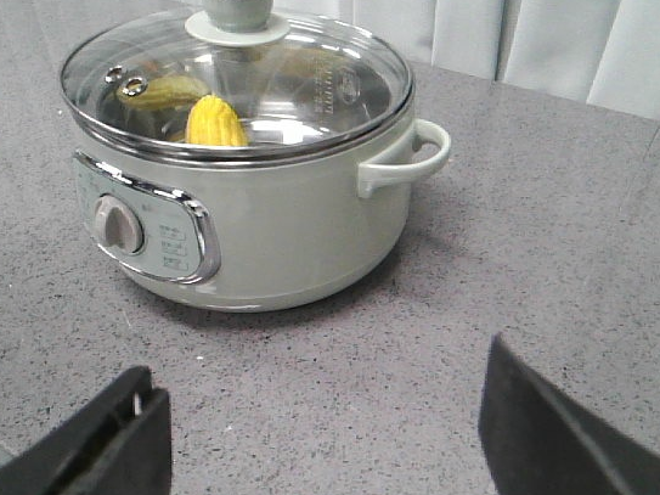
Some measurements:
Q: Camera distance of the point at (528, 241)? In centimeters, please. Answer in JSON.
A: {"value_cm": 50.0}
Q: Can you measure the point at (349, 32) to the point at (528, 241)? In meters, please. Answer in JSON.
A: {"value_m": 0.224}
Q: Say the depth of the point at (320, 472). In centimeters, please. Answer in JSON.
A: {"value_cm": 33.7}
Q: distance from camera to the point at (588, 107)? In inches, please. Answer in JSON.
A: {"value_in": 27.0}
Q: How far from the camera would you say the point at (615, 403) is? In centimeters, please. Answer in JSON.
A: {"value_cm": 37.9}
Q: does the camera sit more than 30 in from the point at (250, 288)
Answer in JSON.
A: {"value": false}
